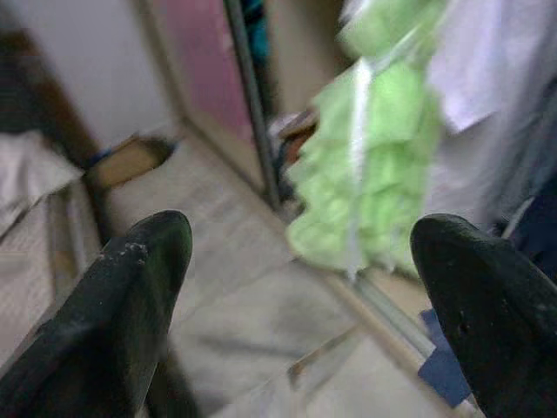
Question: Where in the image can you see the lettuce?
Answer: I'd need a view that shows the lettuce, and this one doesn't.

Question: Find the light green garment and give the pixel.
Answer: (x=374, y=184)

